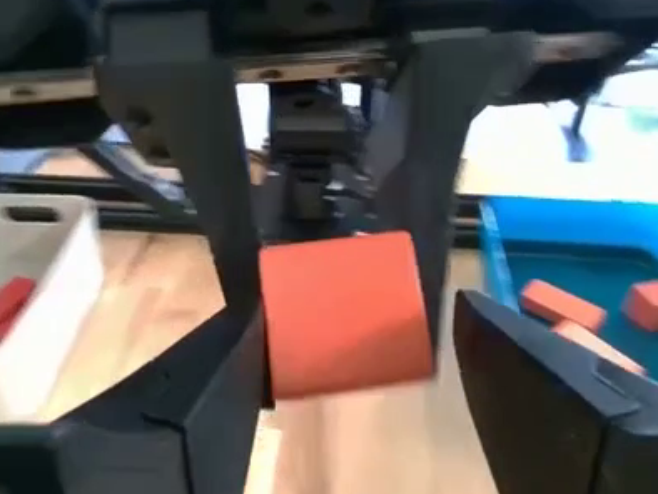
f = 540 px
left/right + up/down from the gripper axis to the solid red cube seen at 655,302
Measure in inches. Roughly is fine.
11 inches right, then 7 inches down
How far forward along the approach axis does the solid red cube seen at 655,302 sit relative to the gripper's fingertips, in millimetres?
about 308 millimetres
